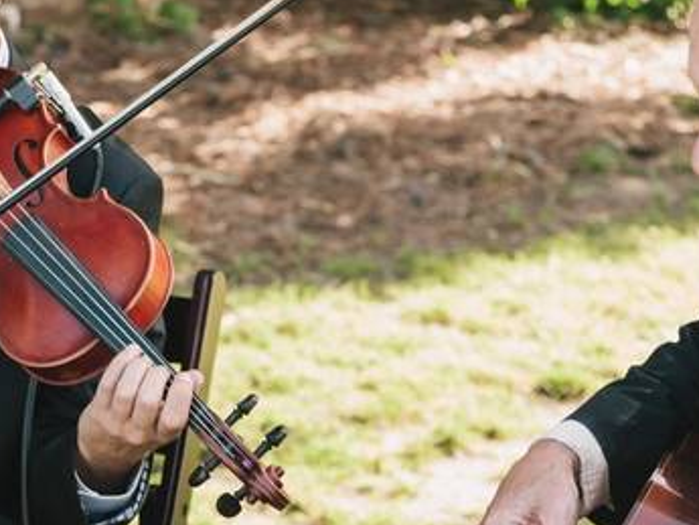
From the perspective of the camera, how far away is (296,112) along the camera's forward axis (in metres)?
7.48

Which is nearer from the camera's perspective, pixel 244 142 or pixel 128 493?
pixel 128 493

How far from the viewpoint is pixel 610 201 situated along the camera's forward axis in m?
6.82

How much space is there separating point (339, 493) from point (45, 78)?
6.81 feet

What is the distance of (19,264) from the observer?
287cm

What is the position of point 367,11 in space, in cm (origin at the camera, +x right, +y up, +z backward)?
(6, 89, -868)

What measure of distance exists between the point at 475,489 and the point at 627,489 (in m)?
2.05

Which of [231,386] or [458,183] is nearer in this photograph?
[231,386]

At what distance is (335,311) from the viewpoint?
5905mm

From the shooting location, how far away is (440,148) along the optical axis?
7189 millimetres

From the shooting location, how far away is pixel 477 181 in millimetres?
6933

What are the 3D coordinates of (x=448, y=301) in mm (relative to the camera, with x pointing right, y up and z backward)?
(247, -96, -6014)

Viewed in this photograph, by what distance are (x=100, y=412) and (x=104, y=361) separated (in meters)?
0.11

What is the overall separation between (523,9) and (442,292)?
9.27 ft

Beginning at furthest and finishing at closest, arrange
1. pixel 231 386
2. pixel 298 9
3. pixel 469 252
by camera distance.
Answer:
pixel 298 9 → pixel 469 252 → pixel 231 386

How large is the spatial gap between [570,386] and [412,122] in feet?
6.90

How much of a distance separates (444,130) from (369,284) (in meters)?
1.32

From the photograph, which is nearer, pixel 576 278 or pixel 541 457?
pixel 541 457

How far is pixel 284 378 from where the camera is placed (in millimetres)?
5423

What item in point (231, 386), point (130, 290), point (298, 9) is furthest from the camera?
point (298, 9)

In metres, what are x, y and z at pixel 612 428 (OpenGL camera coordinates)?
(0.32, -0.20, -2.89)

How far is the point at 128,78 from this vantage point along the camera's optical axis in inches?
299

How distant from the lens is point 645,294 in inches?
239
